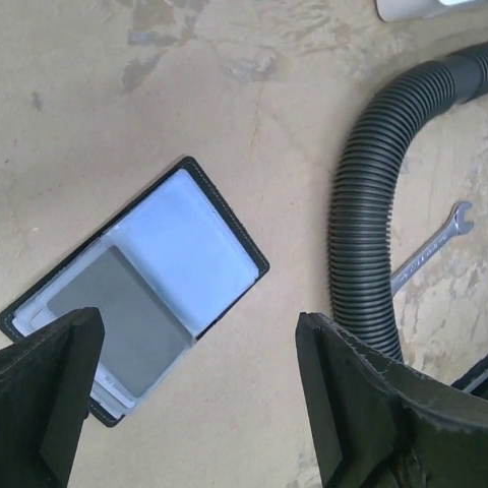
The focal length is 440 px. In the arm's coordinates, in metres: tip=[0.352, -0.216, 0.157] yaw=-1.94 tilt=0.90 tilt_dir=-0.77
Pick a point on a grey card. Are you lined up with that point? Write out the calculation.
Grey card: at (123, 320)
Going straight down, the gripper lands at: (107, 277)
Gap right in the image ≈ 0.010 m
Gap up in the image ≈ -0.027 m
Image right, in the arm's axes = (cos(yaw), sin(yaw)) = (cos(-1.94), sin(-1.94)) = (-0.361, -0.933)
Image up, in the arm's axes = (-sin(yaw), cos(yaw)) = (0.933, -0.361)
Move = gap right × image right + gap up × image up = 0.010 × (-0.361, -0.933) + (-0.027) × (0.933, -0.361) = (-0.029, 0.000) m
Goal = tip + move = (0.352, -0.216) + (-0.029, 0.000) = (0.323, -0.216) m
Length of the move = √((-0.029)² + 0.000²) = 0.029 m
Lined up (within 0.02 m)? 0.029 ≥ 0.02, so no
